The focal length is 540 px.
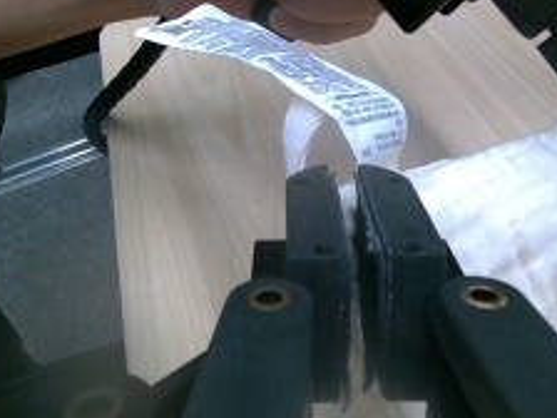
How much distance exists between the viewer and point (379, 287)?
7.9 cm

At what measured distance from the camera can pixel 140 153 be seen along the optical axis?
0.986 feet

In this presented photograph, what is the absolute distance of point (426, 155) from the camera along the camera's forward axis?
257 mm

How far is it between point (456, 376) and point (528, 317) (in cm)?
1.1

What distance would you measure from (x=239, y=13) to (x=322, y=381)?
16.7cm

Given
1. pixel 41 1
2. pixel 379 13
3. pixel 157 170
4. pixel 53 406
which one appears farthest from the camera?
pixel 157 170

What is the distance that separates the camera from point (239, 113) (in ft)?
0.994

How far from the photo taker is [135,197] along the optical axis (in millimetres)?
281

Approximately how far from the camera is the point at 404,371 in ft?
0.255

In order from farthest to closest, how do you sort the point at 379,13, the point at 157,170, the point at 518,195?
the point at 157,170
the point at 379,13
the point at 518,195

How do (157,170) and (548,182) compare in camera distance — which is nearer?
(548,182)

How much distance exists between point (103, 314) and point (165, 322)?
0.842 metres

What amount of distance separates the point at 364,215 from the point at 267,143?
19.6 cm

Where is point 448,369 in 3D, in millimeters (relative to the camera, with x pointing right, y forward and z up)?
(22, 69, -20)

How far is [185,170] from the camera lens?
0.285 m

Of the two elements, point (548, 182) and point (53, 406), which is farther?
point (548, 182)

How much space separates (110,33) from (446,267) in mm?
361

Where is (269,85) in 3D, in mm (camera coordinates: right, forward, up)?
(-5, 311, 72)

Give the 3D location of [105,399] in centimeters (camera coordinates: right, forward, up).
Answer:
(-1.8, 5.8, -2.0)

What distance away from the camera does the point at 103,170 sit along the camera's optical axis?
1248 millimetres

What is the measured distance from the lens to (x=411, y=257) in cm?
7.5

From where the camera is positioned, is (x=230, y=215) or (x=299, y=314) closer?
(x=299, y=314)

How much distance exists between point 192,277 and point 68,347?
0.848 meters
